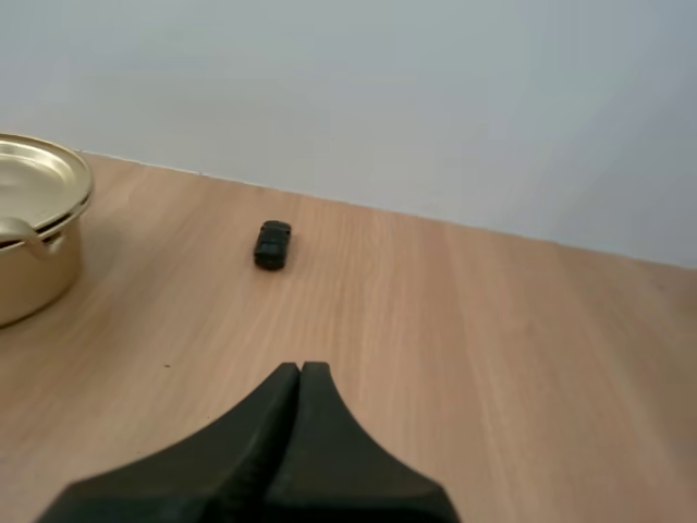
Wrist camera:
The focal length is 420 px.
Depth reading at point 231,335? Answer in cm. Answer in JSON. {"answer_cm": 29.8}
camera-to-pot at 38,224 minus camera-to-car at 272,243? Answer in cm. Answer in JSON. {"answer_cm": -12.1}
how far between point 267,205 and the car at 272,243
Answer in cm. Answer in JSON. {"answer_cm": 10.4}
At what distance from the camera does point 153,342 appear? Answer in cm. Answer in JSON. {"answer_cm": 28.0}
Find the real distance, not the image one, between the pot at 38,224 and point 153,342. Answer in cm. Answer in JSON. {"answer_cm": 9.7}
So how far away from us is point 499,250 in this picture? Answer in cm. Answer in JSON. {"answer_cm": 46.1}
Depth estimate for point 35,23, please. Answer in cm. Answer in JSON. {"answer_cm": 40.6}
